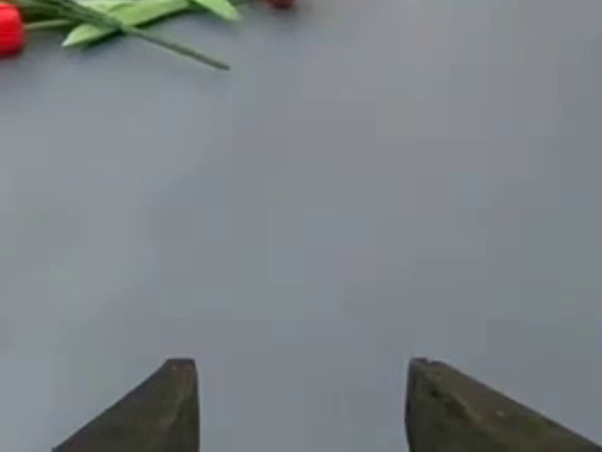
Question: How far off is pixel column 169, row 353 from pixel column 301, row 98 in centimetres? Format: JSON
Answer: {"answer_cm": 18.8}

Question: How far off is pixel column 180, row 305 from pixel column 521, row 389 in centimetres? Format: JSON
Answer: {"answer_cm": 16.0}

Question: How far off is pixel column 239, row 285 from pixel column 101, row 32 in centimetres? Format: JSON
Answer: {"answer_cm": 21.6}

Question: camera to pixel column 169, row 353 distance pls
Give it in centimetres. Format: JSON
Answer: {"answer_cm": 33.2}

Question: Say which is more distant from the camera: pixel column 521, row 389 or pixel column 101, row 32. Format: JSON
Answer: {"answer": "pixel column 101, row 32"}

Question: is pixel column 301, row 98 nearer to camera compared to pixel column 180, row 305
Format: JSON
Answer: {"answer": false}

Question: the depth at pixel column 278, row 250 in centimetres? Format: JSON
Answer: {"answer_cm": 37.4}

